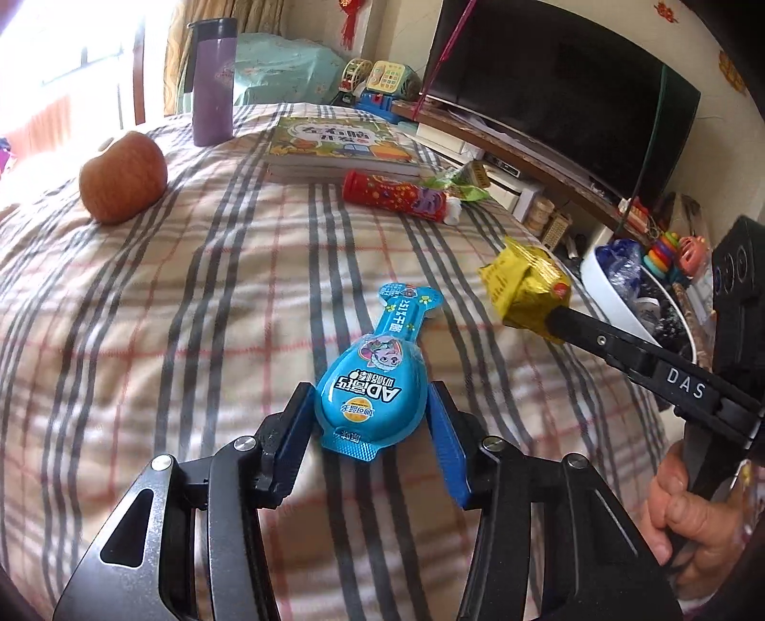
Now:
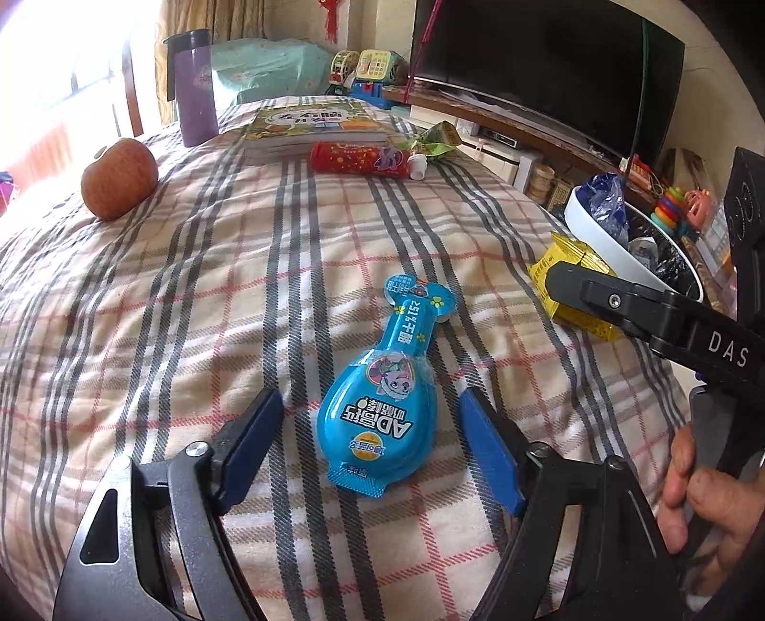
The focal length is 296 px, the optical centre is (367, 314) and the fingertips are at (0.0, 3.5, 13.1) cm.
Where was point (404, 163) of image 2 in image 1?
[442, 208]
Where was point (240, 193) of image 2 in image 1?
[264, 218]
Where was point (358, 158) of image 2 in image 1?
[395, 196]
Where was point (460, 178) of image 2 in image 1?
[491, 228]
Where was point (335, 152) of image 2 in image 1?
[371, 185]
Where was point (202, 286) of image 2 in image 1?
[233, 342]
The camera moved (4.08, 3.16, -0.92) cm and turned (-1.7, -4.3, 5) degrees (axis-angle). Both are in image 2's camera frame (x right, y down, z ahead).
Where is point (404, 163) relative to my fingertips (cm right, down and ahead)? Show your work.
Match in image 1: (442, 208)
Lens distortion: large, but it has little effect on this depth
Corrected for the turn = (442, 208) rotated by (1.7, 4.3, -5) degrees = (457, 188)
Parallax in x = 457 - 404 = 53 px
Pixels from centre = 457 - 367 = 90 px
Depth = (focal length × move right - pixels from centre × move ahead) / parallax = (296 × 4.08 - 90 × (-0.92)) / 53 = (1207.68 - (-82.8)) / 53 = 1290.48 / 53 = 24.3 cm
Right of the camera ≈ 3.3 cm
Down from the camera ≈ -13.7 cm
Offset = (right, down, depth) - fingertips = (3.3, -13.7, 24.3) - (0.0, 3.5, 13.1) = (3.3, -17.2, 11.2) cm
Is that point where the fingertips would close? no
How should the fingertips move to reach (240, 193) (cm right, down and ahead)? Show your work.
Match in image 1: (264, 218)
Lens distortion: too large to triangulate
Depth ≈ 22.6 cm
Right of the camera ≈ -11.1 cm
Down from the camera ≈ -10.6 cm
Offset = (right, down, depth) - fingertips = (-11.1, -10.6, 22.6) - (0.0, 3.5, 13.1) = (-11.1, -14.1, 9.5) cm
Is that point where the fingertips would close? no
